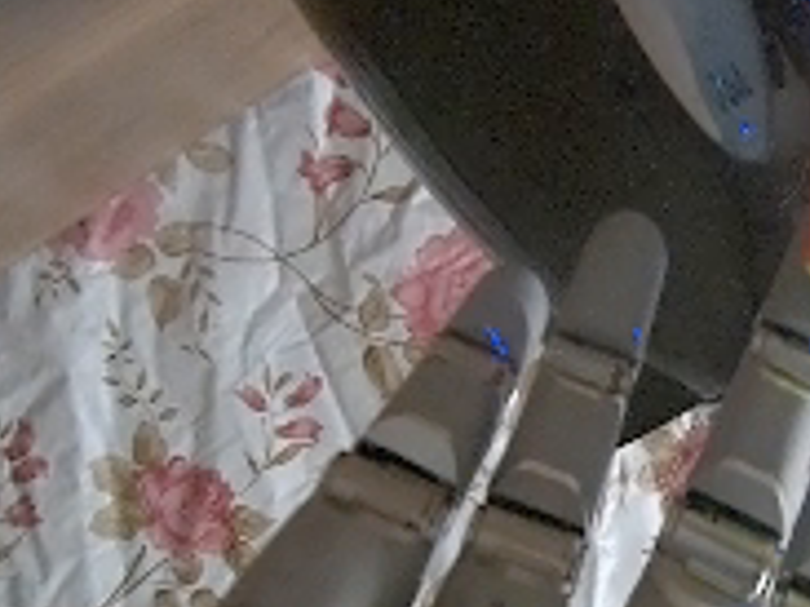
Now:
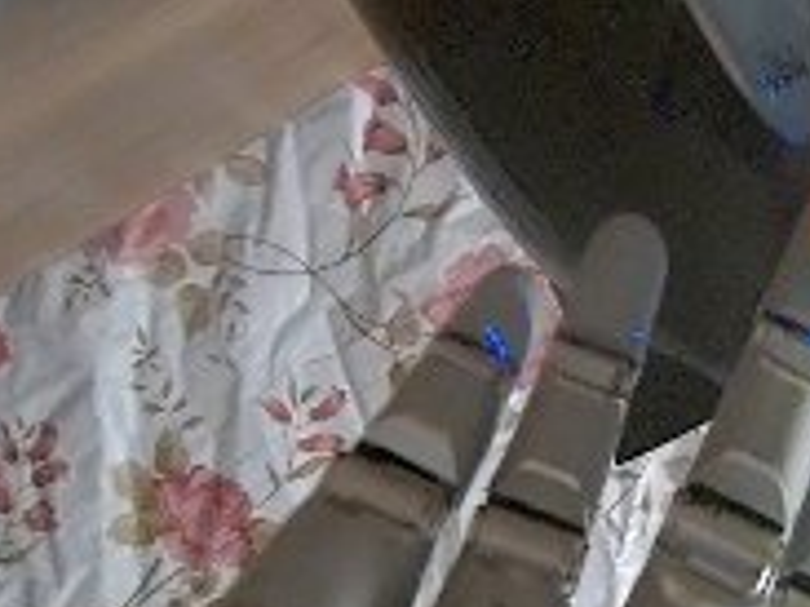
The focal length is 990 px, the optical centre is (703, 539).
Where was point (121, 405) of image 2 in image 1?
[96, 399]
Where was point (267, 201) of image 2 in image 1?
[232, 188]
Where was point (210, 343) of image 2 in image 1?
[182, 334]
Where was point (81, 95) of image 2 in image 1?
[40, 101]
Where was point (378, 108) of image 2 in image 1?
[338, 90]
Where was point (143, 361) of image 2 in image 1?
[116, 354]
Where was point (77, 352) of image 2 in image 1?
[50, 348]
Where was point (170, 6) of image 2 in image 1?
[125, 11]
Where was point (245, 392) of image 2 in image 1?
[220, 381]
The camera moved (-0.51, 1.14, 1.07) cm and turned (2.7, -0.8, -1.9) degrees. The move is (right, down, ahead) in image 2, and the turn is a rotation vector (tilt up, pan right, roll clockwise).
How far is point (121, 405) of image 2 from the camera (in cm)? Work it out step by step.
In image 1: (96, 399)
Lens distortion: small, but non-square pixels can throw off triangulation
Estimated depth ≈ 54.4 cm
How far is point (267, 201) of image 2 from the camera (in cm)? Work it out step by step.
In image 1: (232, 188)
Lens distortion: small, but non-square pixels can throw off triangulation
Estimated depth ≈ 54.3 cm
